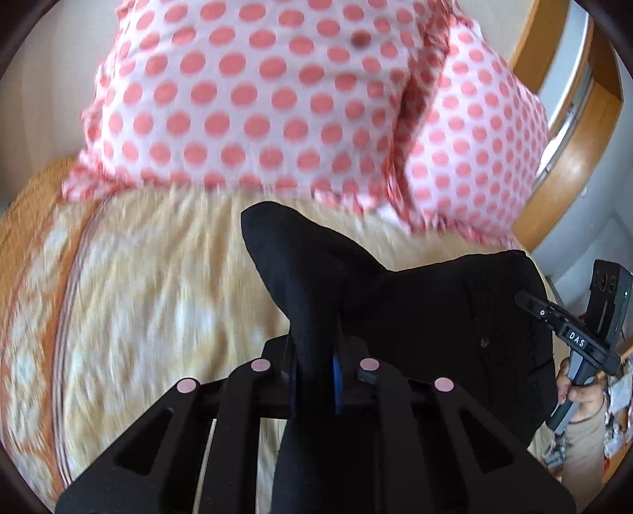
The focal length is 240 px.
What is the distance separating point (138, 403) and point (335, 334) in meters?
0.14

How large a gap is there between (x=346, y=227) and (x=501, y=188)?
0.34 meters

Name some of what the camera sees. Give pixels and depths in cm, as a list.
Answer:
- yellow bedspread (158,297): 16.7 cm
- black pants (455,316): 16.4 cm

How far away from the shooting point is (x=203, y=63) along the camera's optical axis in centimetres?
17.2

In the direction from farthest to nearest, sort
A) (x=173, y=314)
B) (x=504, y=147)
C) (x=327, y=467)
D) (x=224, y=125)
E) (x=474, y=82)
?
(x=504, y=147) > (x=474, y=82) > (x=224, y=125) > (x=173, y=314) > (x=327, y=467)

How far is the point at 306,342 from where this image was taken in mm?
90

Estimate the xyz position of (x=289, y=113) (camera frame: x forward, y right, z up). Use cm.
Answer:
(23.5, -2.9, 16.2)

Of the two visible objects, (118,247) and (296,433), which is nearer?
(296,433)

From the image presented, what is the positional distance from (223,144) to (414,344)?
0.864 ft

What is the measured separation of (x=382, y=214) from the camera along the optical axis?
0.33 m

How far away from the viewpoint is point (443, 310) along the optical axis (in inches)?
6.48

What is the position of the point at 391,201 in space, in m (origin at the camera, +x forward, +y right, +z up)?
(0.334, 0.109, 0.083)

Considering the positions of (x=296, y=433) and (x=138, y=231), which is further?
(x=138, y=231)

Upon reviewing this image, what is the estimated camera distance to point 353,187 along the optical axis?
32.0 centimetres

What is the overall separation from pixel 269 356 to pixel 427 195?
37.9 centimetres

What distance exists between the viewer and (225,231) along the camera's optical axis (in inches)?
9.20

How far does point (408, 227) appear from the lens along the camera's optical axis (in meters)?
0.33

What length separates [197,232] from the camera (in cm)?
22.1
